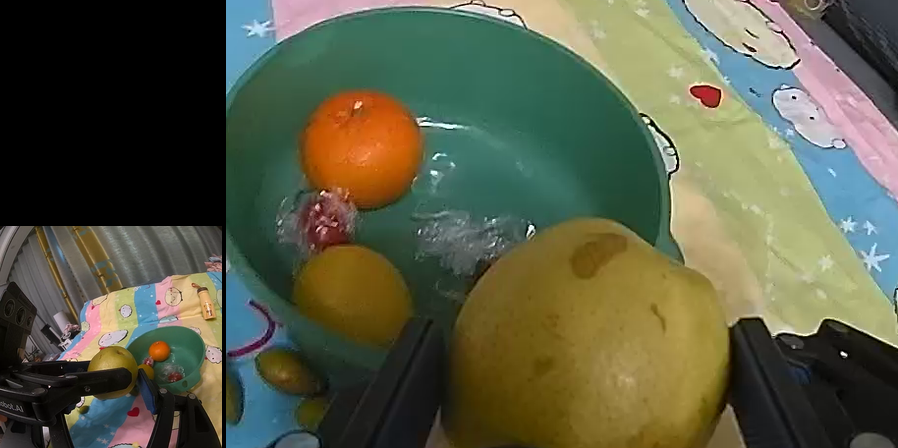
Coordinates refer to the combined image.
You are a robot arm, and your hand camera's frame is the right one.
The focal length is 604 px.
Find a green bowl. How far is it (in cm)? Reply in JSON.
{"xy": [434, 28], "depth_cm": 31.2}
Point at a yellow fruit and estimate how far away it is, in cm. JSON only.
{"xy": [351, 293], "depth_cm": 22.1}
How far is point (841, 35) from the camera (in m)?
0.76
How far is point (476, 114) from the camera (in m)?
0.34
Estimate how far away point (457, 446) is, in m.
0.10
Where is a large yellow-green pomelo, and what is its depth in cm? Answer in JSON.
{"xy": [591, 352], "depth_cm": 9.6}
